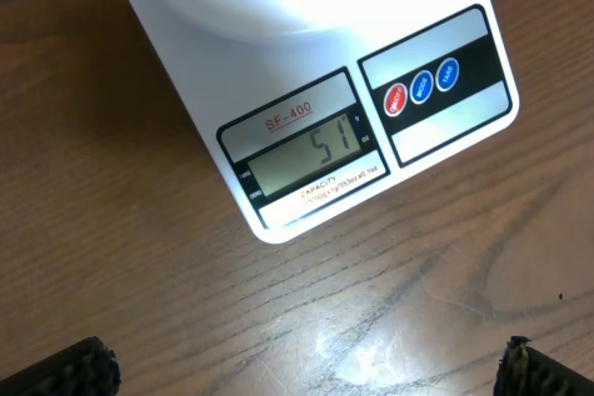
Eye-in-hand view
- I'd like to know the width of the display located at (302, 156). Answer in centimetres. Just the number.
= 1.7
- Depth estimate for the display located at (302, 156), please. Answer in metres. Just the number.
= 0.190
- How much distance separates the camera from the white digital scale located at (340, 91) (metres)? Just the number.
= 0.187
